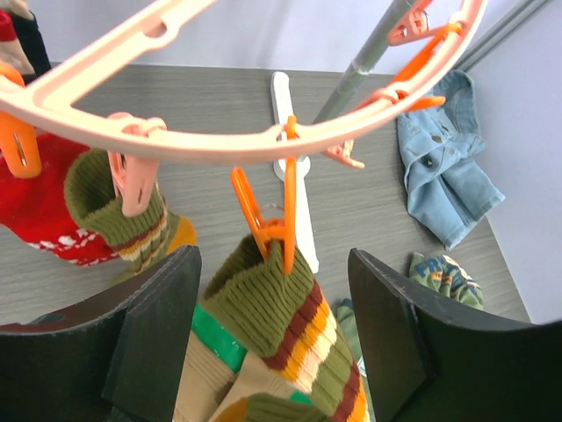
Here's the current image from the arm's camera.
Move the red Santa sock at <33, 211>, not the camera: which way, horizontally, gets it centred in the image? right
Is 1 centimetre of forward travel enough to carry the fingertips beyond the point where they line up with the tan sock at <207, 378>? no
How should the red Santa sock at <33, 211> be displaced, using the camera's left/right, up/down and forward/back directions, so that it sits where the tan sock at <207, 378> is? 6.1 centimetres to the right; 21.3 centimetres down; 22.5 centimetres forward
